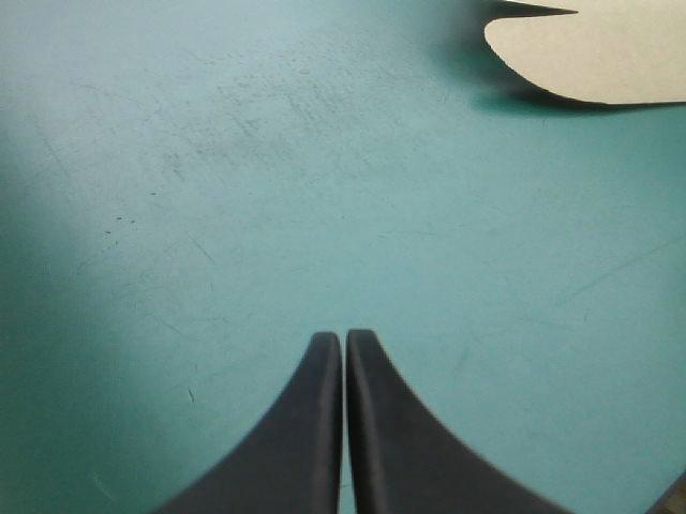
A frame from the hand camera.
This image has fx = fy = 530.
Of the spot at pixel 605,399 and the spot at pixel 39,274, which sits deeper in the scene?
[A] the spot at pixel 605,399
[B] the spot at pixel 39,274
[B]
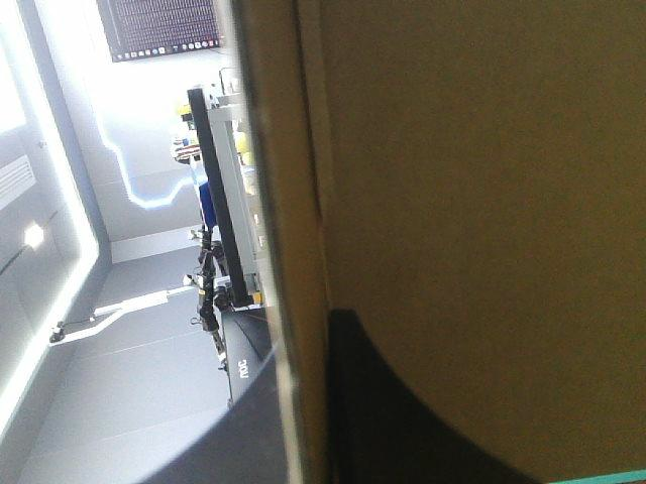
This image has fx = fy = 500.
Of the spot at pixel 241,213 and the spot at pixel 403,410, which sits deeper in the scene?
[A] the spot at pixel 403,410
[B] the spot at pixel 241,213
[B]
